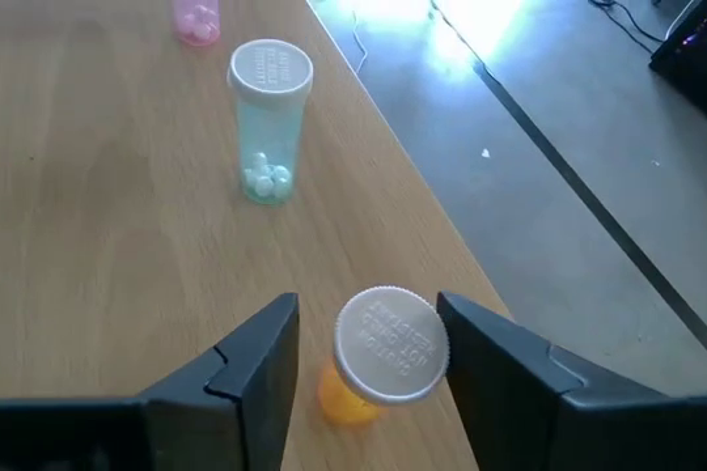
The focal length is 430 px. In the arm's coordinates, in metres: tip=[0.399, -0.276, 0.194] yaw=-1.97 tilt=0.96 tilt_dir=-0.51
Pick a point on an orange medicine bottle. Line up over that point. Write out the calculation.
Orange medicine bottle: at (385, 353)
Where the gripper would land: (375, 307)
Offset right in the picture ~ -0.001 m
Offset up in the picture ~ -0.016 m
Picture right, in the arm's axes = (cos(yaw), sin(yaw)) = (cos(-1.97), sin(-1.97)) = (-0.389, -0.921)
Picture up, in the arm's axes = (-sin(yaw), cos(yaw)) = (0.921, -0.389)
Move = offset right * picture right + offset up * picture up = -0.001 * (-0.389, -0.921) + (-0.016) * (0.921, -0.389) = (-0.014, 0.007) m
Target = tip + move = (0.399, -0.276) + (-0.014, 0.007) = (0.385, -0.269) m
Length of the move = sqrt((-0.014)**2 + 0.007**2) = 0.016 m
Lined up to begin with (within 0.02 m)? 0.016 < 0.02, so yes
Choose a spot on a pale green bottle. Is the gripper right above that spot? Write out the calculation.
Pale green bottle: at (267, 121)
Where the gripper would land: (375, 307)
Offset right in the picture ~ -0.033 m
Offset up in the picture ~ 0.062 m
Picture right, in the arm's axes = (cos(yaw), sin(yaw)) = (cos(-1.97), sin(-1.97)) = (-0.389, -0.921)
Picture up, in the arm's axes = (-sin(yaw), cos(yaw)) = (0.921, -0.389)
Move = offset right * picture right + offset up * picture up = -0.033 * (-0.389, -0.921) + 0.062 * (0.921, -0.389) = (0.070, 0.006) m
Target = tip + move = (0.399, -0.276) + (0.070, 0.006) = (0.469, -0.270) m
Length of the move = sqrt(0.070**2 + 0.006**2) = 0.070 m
Lined up (within 0.02 m)? 0.070 >= 0.02, so no
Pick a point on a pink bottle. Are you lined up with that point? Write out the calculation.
Pink bottle: at (197, 20)
Where the gripper would land: (375, 307)
Offset right in the picture ~ -0.079 m
Offset up in the picture ~ 0.172 m
Picture right, in the arm's axes = (cos(yaw), sin(yaw)) = (cos(-1.97), sin(-1.97)) = (-0.389, -0.921)
Picture up, in the arm's axes = (-sin(yaw), cos(yaw)) = (0.921, -0.389)
Move = offset right * picture right + offset up * picture up = -0.079 * (-0.389, -0.921) + 0.172 * (0.921, -0.389) = (0.189, 0.006) m
Target = tip + move = (0.399, -0.276) + (0.189, 0.006) = (0.588, -0.270) m
Length of the move = sqrt(0.189**2 + 0.006**2) = 0.189 m
Lined up (within 0.02 m)? 0.189 >= 0.02, so no
